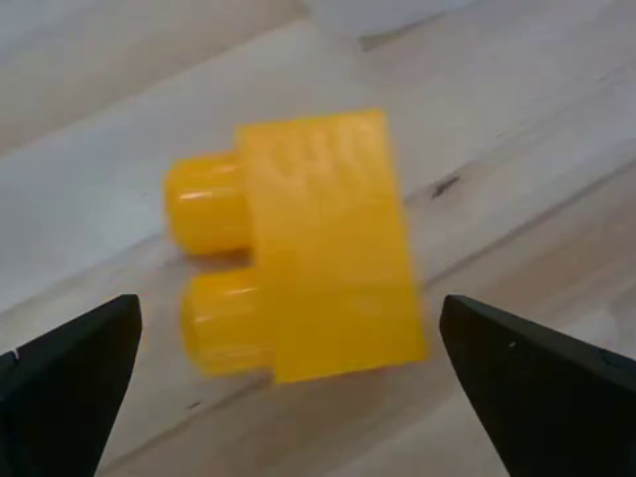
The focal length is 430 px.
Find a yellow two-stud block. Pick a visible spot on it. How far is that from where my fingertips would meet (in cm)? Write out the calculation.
Where the fingertips would meet: at (297, 317), depth ≈ 11.0 cm
Yellow two-stud block: at (312, 316), depth ≈ 10.2 cm
Ahead = object depth − fingertip depth = 10.2 − 11.0 = -0.8 cm
Right of the fingertips ≈ 0.3 cm
Down from the fingertips ≈ -0.2 cm
Straight-line distance = √(ahead² + right² + down²) = √((-0.8)² + 0.3² + (-0.2)²) = 0.9 cm
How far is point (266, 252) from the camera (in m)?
0.10
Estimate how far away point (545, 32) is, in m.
0.16
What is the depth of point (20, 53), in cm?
13.8
